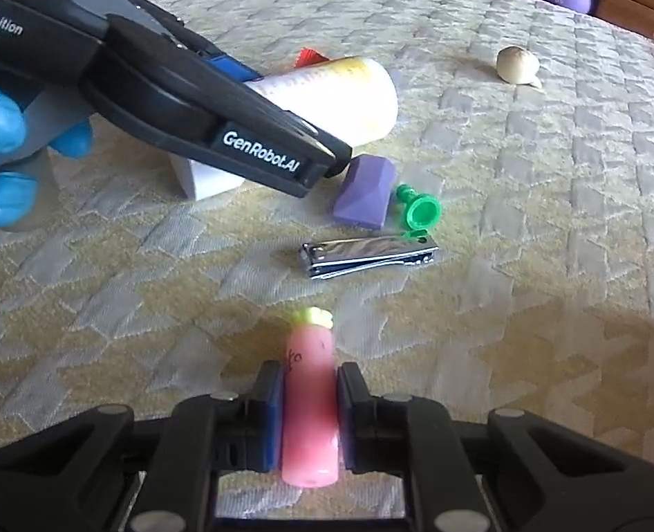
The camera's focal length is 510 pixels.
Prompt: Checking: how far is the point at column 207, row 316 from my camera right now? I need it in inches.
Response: Around 7.5in

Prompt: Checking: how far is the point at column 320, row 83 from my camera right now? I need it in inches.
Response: Around 8.7in

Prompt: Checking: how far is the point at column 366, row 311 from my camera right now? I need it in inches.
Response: Around 7.7in

